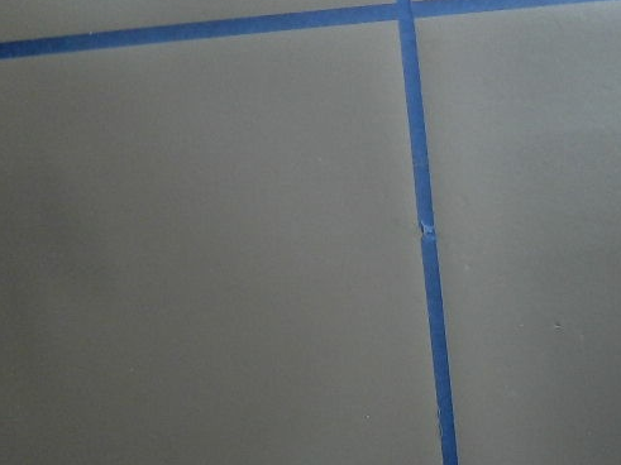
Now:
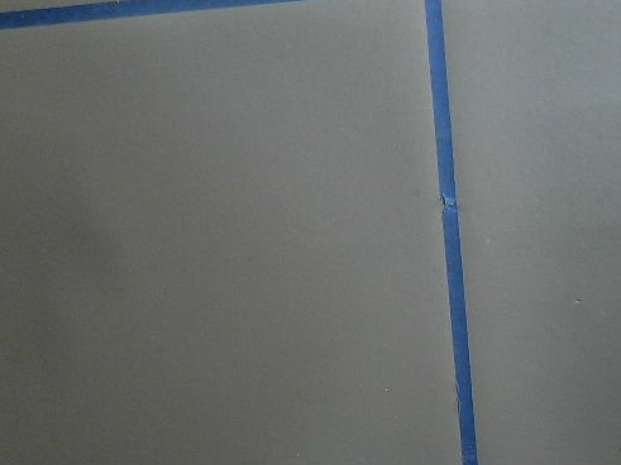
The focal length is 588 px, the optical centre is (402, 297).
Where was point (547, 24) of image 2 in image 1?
[521, 53]
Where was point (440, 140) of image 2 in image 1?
[418, 169]
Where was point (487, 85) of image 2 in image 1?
[463, 113]
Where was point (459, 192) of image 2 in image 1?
[438, 220]
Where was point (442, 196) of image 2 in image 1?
[420, 224]
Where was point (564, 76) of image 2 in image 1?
[539, 104]
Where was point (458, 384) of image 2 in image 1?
[439, 410]
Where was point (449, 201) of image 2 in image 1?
[427, 229]
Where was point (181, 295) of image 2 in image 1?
[160, 326]
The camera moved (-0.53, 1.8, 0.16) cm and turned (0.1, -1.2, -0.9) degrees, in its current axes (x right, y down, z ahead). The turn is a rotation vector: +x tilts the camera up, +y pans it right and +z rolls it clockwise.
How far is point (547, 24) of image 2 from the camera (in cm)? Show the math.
In image 1: (521, 53)
Lens distortion: small
Without the rotation = (521, 53) rotated by (-0.1, 1.2, 0.9) degrees = (538, 55)
Parallax in y = 55 - 24 = 31 px
Pixels from centre = 55 - 297 = -242 px
Depth = (focal length * move down - pixels from centre * move ahead) / parallax = (588 * 1.8 - (-242) * 0.16) / 31 = (1058.4 - (-38.72)) / 31 = 1097.12 / 31 = 35.4 cm
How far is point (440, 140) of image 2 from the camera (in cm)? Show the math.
In image 1: (418, 169)
Lens distortion: small
Without the rotation = (418, 169) rotated by (-0.1, 1.2, 0.9) degrees = (432, 170)
Parallax in y = 170 - 140 = 30 px
Pixels from centre = 170 - 297 = -127 px
Depth = (focal length * move down - pixels from centre * move ahead) / parallax = (588 * 1.8 - (-127) * 0.16) / 30 = (1058.4 - (-20.32)) / 30 = 1078.72 / 30 = 36.0 cm
